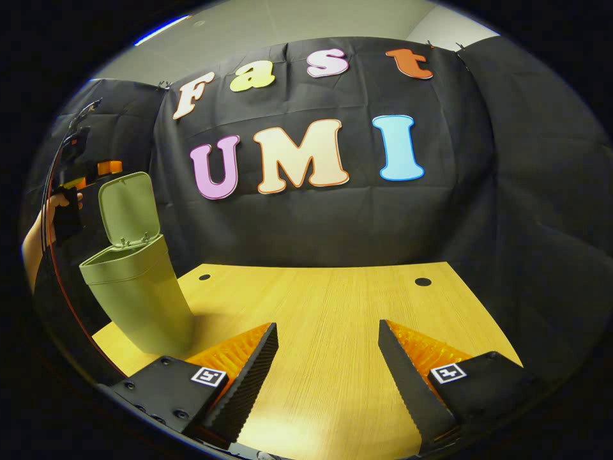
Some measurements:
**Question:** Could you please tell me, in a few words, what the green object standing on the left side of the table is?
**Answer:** A bin with its lid open

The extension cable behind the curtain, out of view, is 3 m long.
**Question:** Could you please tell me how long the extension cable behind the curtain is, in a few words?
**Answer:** 3 m long

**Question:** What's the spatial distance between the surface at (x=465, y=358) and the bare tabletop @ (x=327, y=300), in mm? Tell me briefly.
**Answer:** Going straight from the surface at (x=465, y=358) to the bare tabletop @ (x=327, y=300) covers 464 millimeters.

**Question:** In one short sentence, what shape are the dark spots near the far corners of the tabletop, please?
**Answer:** The dark spots are round.

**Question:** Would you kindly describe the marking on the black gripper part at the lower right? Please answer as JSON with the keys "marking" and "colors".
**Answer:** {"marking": "square tag with a blocky code pattern", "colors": ["black", "white"]}

